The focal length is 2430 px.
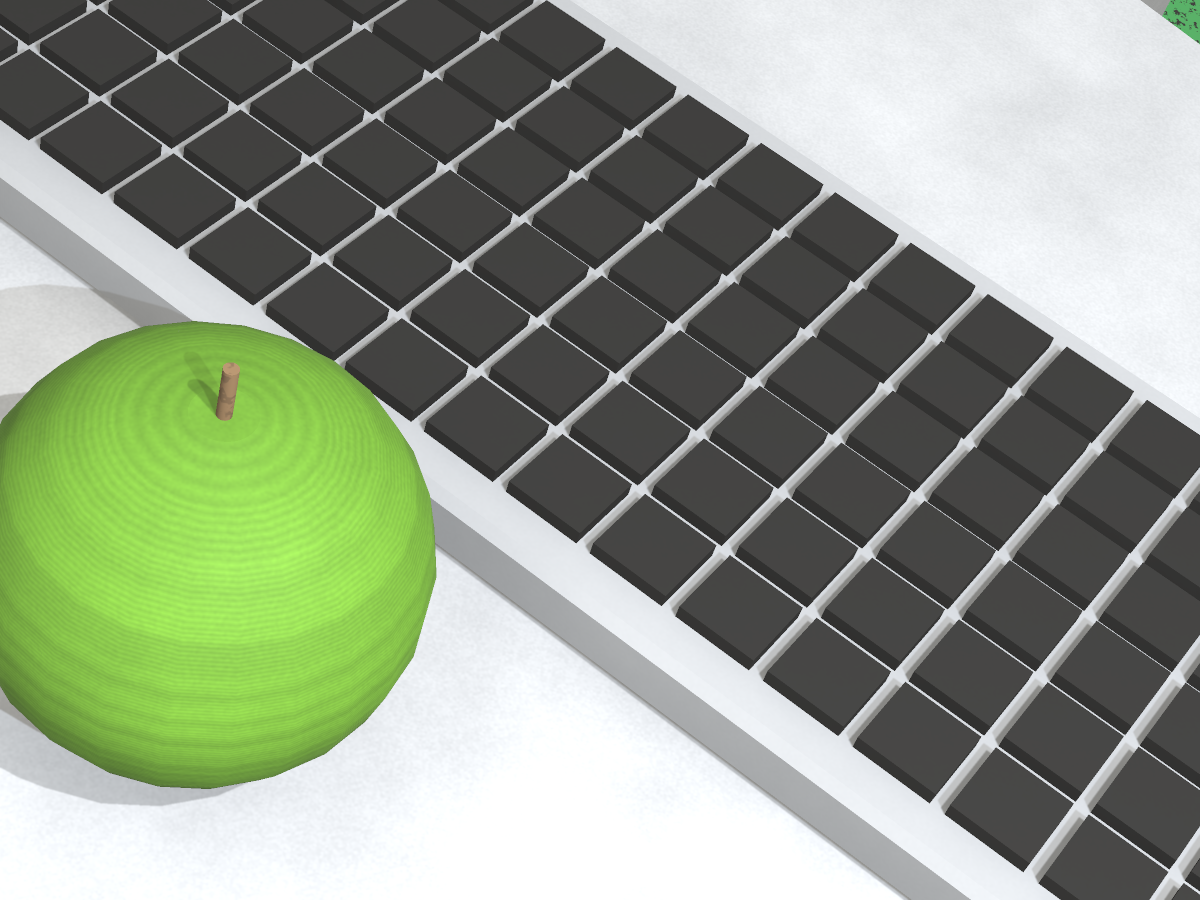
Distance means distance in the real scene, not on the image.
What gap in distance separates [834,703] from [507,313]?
99 mm

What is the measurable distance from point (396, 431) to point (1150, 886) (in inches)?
5.77

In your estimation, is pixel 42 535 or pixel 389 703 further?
pixel 389 703

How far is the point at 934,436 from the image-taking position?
1.510ft

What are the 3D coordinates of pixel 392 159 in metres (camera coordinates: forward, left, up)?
(0.476, 0.041, 0.057)

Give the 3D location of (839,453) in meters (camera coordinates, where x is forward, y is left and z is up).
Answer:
(0.452, -0.045, -0.001)

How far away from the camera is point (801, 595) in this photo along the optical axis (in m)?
0.429

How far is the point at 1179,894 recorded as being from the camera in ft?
1.327

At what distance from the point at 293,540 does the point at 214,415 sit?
0.022m

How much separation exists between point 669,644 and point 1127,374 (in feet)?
0.415

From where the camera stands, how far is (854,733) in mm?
415

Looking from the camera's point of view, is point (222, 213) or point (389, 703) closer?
point (389, 703)

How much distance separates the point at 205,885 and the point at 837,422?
0.488 ft

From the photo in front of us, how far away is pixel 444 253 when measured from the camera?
467mm

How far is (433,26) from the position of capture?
1.655ft

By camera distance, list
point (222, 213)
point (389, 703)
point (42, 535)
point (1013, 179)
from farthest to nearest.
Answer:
point (1013, 179)
point (222, 213)
point (389, 703)
point (42, 535)

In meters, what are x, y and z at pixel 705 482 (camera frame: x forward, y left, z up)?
(0.440, -0.019, -0.006)

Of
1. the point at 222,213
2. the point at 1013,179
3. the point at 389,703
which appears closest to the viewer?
the point at 389,703

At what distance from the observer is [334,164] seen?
472 mm

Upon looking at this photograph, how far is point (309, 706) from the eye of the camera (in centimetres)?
36.2

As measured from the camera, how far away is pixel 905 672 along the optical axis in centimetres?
42.6

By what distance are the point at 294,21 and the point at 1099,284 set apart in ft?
0.591

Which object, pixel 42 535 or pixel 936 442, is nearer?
pixel 42 535
